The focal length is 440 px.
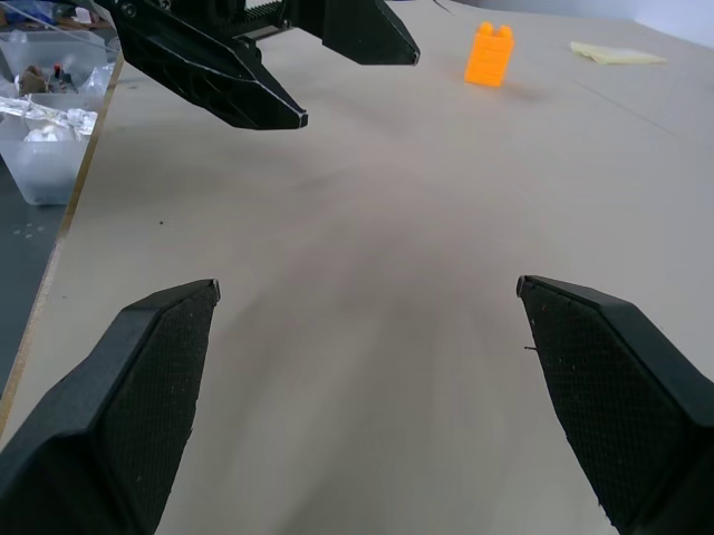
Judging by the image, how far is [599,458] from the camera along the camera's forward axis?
0.238 ft

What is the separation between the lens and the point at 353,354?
0.439 ft

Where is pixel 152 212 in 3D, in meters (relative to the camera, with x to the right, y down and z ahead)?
(-0.082, -0.022, 0.180)

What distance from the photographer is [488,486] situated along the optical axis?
4.15 inches

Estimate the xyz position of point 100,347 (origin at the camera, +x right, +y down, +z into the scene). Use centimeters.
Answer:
(-3.8, 1.2, 6.7)

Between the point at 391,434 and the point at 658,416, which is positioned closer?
the point at 658,416

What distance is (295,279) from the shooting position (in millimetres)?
156

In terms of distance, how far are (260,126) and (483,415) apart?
0.372ft

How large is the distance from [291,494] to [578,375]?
67 mm

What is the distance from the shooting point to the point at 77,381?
0.06m

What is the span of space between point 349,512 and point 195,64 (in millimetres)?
134

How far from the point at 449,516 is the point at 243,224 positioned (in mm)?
127

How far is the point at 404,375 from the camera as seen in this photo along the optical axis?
0.13 metres

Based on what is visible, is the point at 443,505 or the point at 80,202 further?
the point at 80,202

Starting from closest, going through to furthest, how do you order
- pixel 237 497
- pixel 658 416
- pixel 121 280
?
pixel 658 416, pixel 237 497, pixel 121 280

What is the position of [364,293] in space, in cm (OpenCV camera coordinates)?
(0.5, 0.9, 15.4)

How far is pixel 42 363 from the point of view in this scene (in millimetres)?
121

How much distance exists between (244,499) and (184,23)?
137 mm

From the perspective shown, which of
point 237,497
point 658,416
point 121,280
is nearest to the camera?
point 658,416

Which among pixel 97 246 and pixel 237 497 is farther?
pixel 97 246

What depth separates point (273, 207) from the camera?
189 mm

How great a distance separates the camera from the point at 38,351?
0.12 meters
